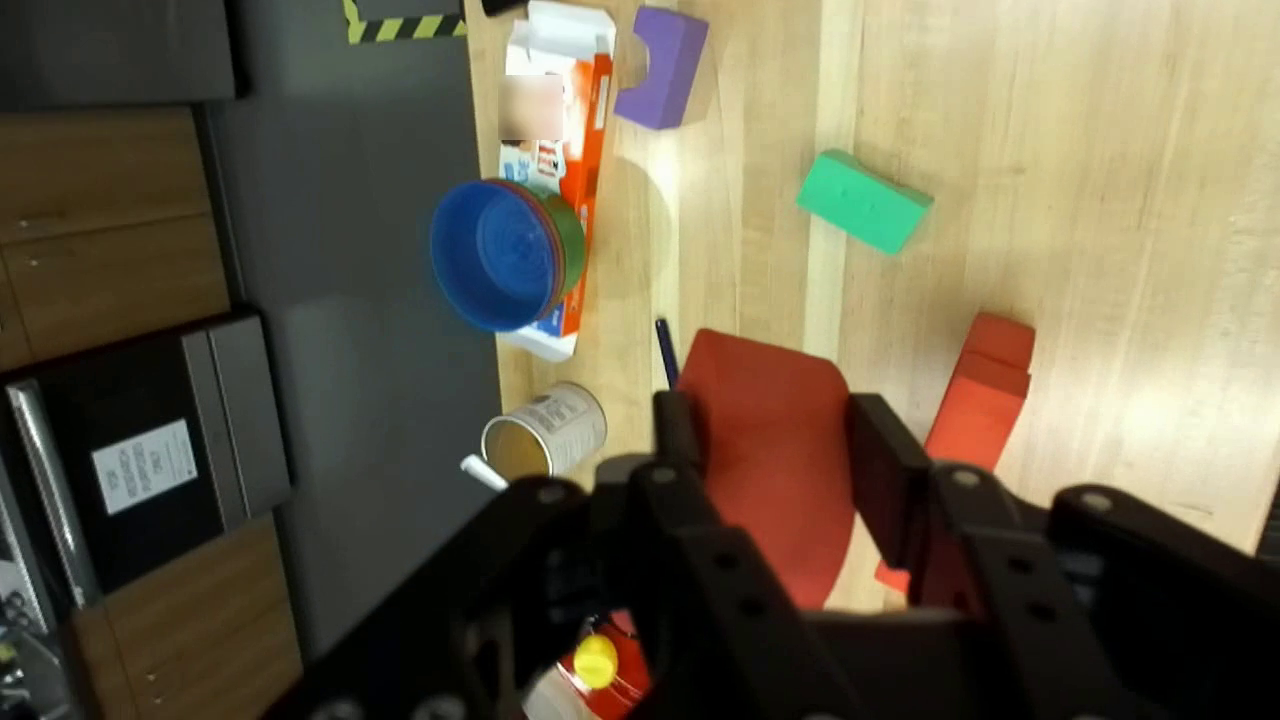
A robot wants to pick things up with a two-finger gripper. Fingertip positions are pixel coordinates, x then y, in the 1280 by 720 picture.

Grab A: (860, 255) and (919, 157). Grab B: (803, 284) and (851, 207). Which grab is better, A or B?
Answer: A

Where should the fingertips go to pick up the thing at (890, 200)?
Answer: [[847, 236], [894, 157]]

